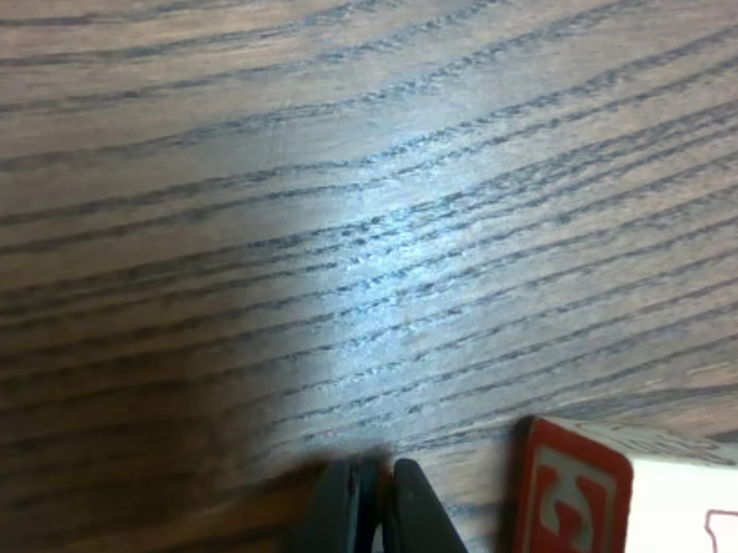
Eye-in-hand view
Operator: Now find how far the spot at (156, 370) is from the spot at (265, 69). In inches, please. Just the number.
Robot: 2.1
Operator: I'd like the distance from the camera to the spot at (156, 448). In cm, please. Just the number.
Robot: 9.3
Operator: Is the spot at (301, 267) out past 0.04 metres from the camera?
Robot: yes
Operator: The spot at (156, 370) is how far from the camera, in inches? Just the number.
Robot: 3.7
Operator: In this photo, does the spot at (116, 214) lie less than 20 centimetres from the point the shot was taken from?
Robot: yes
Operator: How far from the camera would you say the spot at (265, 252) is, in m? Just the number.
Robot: 0.097
